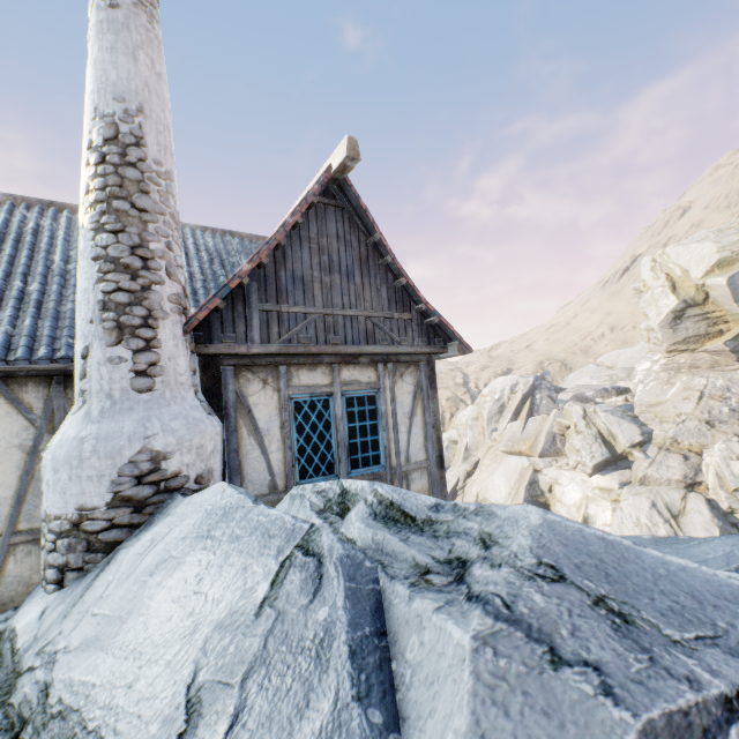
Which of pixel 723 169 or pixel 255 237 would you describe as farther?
pixel 723 169

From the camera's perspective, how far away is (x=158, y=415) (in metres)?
3.86

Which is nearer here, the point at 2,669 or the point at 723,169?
the point at 2,669

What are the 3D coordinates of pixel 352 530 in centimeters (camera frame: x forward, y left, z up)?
(277, 13, -121)

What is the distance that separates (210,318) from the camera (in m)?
4.79

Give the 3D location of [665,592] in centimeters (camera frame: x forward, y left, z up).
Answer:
(190, -152, -115)

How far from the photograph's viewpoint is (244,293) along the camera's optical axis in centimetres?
506

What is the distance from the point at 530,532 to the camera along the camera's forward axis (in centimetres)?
210

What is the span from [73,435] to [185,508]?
1405mm

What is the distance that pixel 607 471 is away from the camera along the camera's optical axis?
934 inches

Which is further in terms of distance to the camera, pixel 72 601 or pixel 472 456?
pixel 472 456

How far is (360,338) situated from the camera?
5988mm

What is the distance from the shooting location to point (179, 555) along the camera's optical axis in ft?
9.02

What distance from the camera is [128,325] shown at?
389 cm

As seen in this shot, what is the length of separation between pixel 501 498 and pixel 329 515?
2609cm

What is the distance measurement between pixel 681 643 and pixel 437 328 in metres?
5.51

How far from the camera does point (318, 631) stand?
1879 millimetres

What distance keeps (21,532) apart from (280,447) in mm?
2989

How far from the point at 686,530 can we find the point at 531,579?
76.8ft

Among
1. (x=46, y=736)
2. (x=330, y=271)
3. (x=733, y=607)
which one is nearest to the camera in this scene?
(x=733, y=607)

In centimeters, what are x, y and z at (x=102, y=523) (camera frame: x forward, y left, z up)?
(342, 248, -143)

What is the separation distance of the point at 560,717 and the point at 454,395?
152 ft

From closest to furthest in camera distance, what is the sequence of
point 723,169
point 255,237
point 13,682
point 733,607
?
point 733,607 < point 13,682 < point 255,237 < point 723,169
